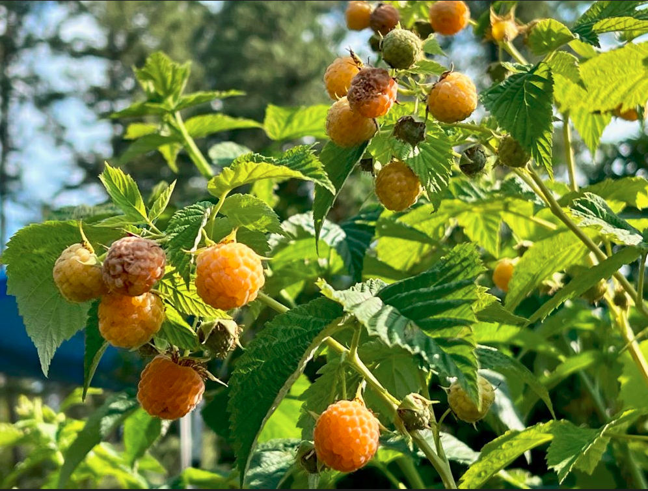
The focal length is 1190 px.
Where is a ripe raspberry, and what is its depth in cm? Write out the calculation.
Pixel: (346, 435)
Opposite edges: (337, 470), (354, 400)
Size in the image = sqrt((354 - 337)**2 + (470 - 400)**2) = 72 px
Physical size ~ 1.9 cm
Distance = focal length * physical size / size in the image = 1190 * 1.9 / 72 = 31.4 cm
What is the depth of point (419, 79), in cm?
37.2
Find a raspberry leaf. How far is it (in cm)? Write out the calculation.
Pixel: (273, 370)
Opposite edges: (237, 465), (319, 298)
Size in the image = sqrt((319 - 237)**2 + (465 - 298)**2) = 186 px
Physical size ~ 4.9 cm
Distance = focal length * physical size / size in the image = 1190 * 4.9 / 186 = 31.3 cm
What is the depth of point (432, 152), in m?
0.354
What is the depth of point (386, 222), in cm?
47.1
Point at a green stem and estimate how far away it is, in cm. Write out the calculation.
Pixel: (569, 152)
Opposite edges: (565, 113), (574, 191)
Size in the image = sqrt((574 - 565)**2 + (191 - 113)**2) = 79 px
Physical size ~ 2.9 cm
Distance = focal length * physical size / size in the image = 1190 * 2.9 / 79 = 43.7 cm
